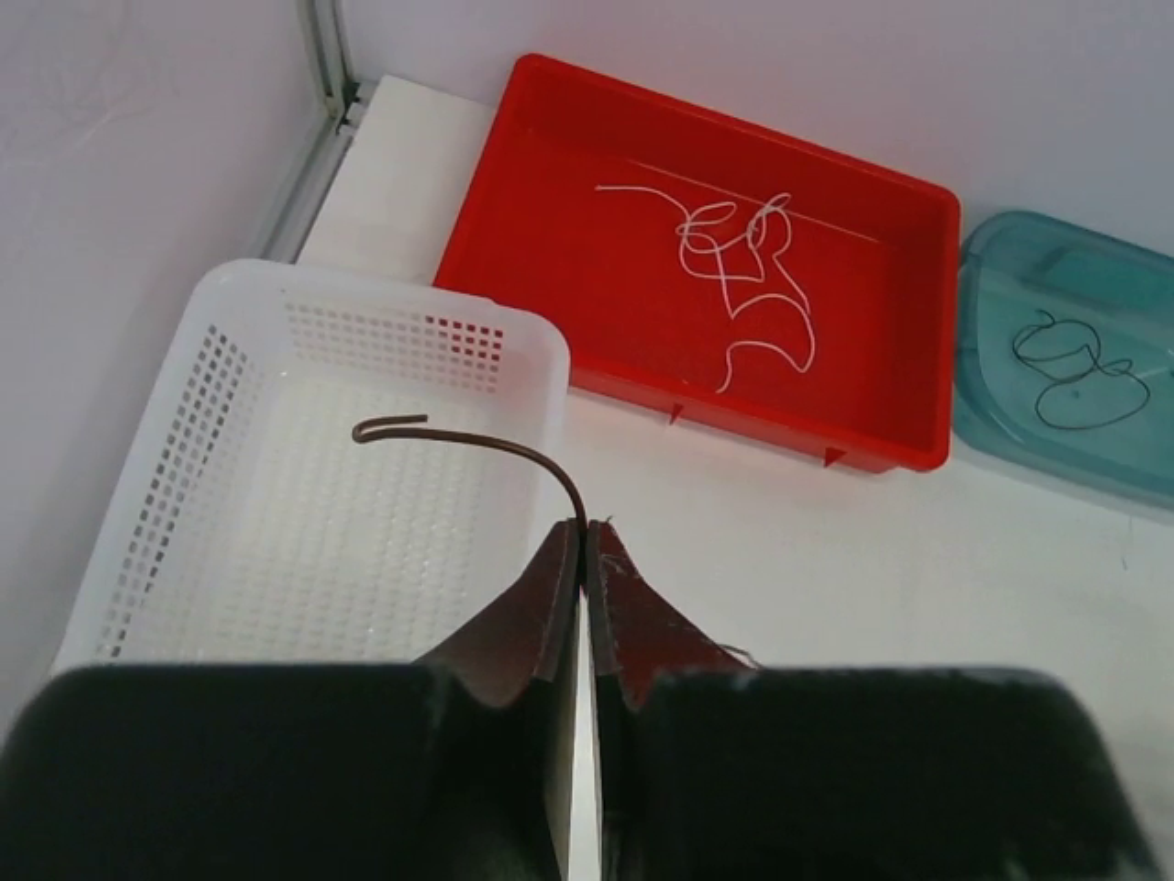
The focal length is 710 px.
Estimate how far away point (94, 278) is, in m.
0.467
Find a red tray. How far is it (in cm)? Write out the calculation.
Pixel: (564, 248)
Edge pixels: (468, 191), (950, 348)
Apparent size = sqrt((950 - 468)^2 + (348 - 191)^2) = 507 px
Physical size: about 43.5 cm
Depth = focal length * physical size / apparent size = 710 * 43.5 / 507 = 60.9 cm
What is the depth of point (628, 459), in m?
0.614
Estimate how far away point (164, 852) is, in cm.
2.7
